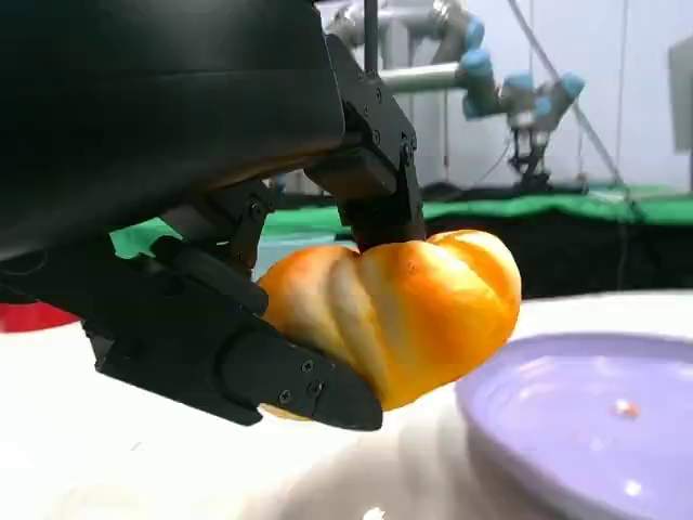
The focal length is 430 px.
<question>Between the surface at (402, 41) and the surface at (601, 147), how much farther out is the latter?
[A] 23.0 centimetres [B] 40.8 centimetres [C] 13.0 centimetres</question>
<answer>[B]</answer>
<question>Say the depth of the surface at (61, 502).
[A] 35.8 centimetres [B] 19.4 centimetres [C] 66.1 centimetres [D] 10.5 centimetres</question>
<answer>[B]</answer>
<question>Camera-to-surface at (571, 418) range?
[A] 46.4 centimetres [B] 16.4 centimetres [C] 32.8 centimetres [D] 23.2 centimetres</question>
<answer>[D]</answer>
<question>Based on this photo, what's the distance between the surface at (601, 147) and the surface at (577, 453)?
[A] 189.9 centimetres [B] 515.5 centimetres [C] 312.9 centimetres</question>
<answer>[A]</answer>
